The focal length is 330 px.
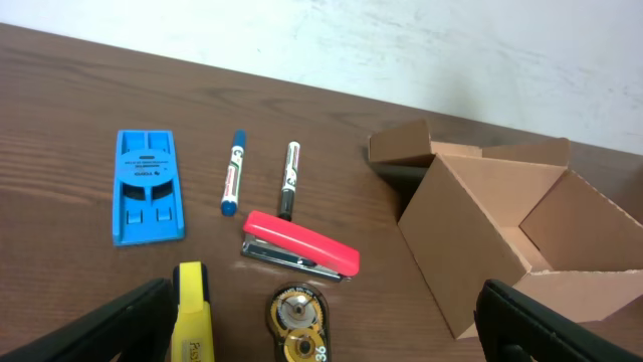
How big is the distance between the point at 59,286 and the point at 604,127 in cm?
101.0

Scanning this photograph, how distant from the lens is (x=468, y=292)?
263 millimetres

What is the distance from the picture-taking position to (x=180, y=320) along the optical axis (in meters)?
0.21

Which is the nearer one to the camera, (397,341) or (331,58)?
(397,341)

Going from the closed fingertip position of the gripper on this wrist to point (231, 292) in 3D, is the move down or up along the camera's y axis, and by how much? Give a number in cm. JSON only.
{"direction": "down", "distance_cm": 5.3}

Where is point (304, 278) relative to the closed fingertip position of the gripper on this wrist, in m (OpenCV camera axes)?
(-0.016, 0.050, 0.189)

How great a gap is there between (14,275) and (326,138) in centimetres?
35.6

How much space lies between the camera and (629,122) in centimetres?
75.3

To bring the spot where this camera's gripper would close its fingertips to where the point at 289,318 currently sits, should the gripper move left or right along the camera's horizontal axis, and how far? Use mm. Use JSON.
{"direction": "left", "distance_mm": 24}

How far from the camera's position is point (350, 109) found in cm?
57.4

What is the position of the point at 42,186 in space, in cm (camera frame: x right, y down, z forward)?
(-24.6, 0.4, 28.2)

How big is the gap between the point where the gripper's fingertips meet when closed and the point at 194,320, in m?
0.16

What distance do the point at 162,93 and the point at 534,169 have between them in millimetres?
479

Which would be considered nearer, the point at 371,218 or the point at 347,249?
the point at 347,249

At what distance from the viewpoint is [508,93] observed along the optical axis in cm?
66.4

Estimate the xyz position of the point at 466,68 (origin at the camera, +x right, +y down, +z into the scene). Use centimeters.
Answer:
(27.2, -21.5, 61.9)

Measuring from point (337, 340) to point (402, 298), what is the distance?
0.08 meters

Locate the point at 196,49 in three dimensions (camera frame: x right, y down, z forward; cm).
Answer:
(-21.2, -21.9, 54.0)

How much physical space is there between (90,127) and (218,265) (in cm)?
23.2

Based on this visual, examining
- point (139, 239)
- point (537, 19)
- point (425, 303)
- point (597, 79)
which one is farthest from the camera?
point (597, 79)

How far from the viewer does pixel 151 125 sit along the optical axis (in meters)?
0.39

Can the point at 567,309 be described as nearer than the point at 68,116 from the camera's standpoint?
Yes

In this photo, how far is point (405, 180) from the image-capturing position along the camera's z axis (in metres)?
0.45

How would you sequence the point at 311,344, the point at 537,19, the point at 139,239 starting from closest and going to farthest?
the point at 311,344, the point at 139,239, the point at 537,19

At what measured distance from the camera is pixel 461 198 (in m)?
0.28

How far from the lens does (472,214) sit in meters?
0.26

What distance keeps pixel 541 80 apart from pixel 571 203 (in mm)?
407
